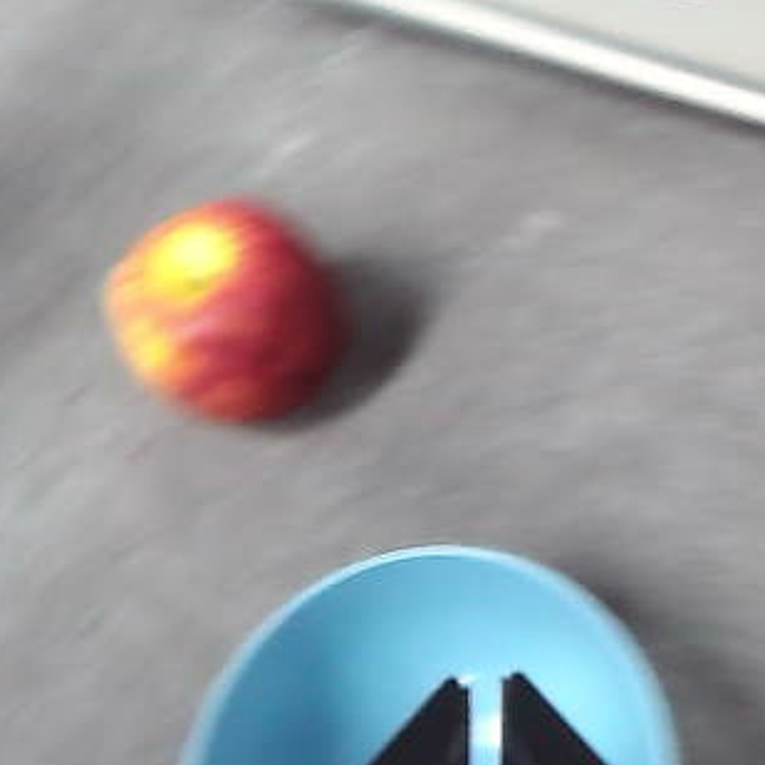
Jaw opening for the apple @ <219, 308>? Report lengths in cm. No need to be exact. Best guess: 7 centimeters.
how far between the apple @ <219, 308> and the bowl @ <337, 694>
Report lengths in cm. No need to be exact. My estimate is 13 centimeters.
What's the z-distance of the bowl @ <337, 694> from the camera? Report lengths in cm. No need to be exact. Estimated at 31 centimeters.
